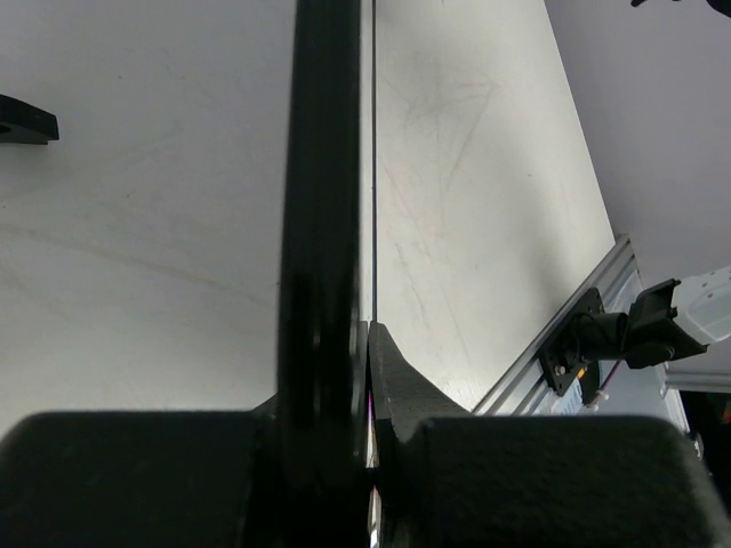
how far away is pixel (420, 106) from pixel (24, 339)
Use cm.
About 38 cm apart.
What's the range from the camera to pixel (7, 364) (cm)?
It's about 22 cm away.
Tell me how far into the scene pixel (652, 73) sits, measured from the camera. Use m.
Looks like 0.70 m.
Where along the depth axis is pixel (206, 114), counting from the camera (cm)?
30 cm.
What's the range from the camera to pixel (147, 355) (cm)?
26 cm from the camera.
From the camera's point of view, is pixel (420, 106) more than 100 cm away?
no
